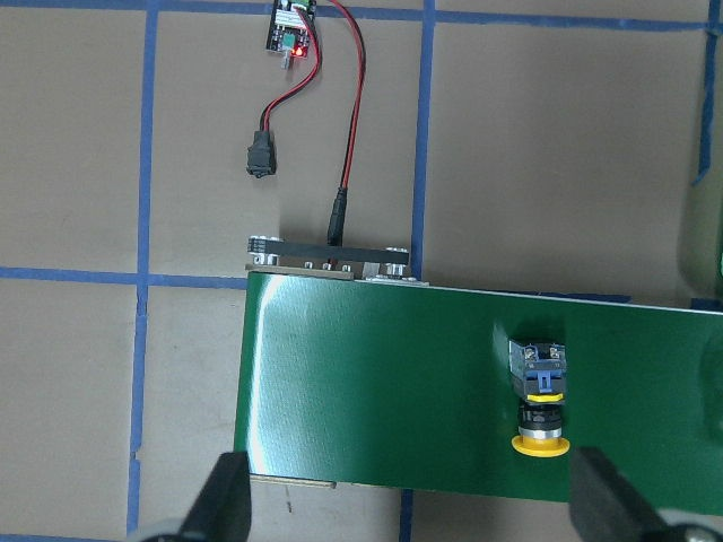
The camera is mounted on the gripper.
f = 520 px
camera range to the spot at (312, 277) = 38.5 cm.
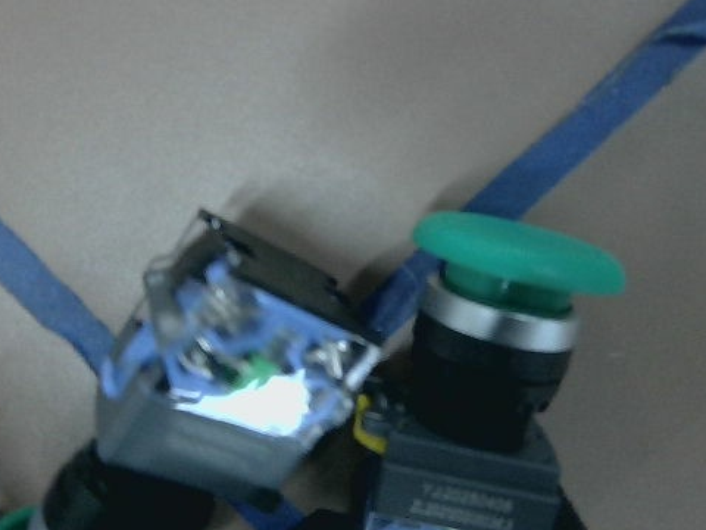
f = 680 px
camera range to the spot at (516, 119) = 14.0 cm.
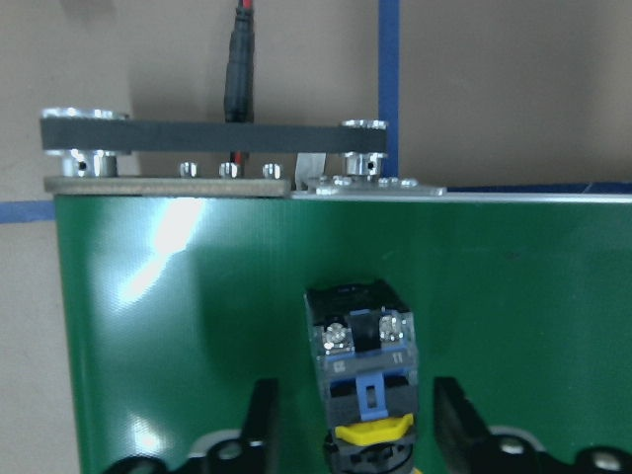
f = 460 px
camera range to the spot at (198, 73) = 21.2 cm.
